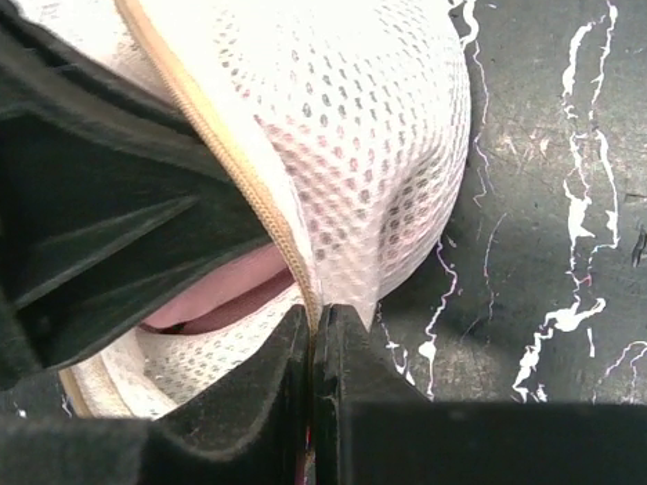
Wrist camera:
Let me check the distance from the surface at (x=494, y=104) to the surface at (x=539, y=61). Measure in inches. 0.9 in.
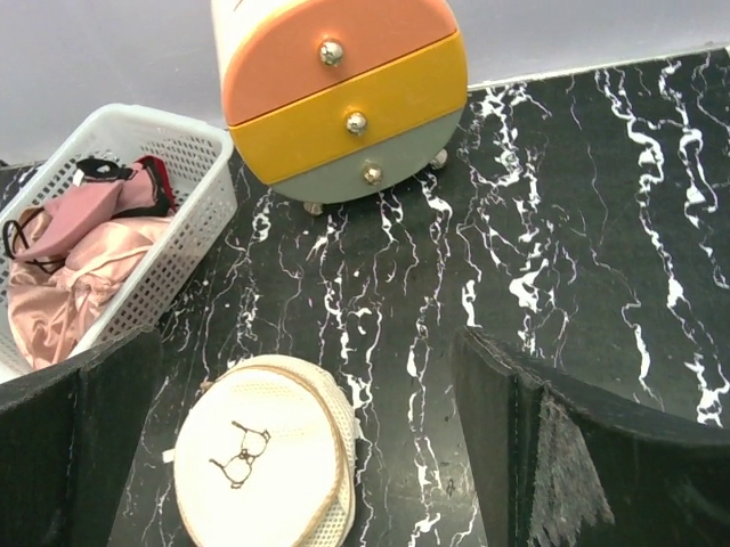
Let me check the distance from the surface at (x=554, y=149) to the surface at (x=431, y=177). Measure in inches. 5.4 in.
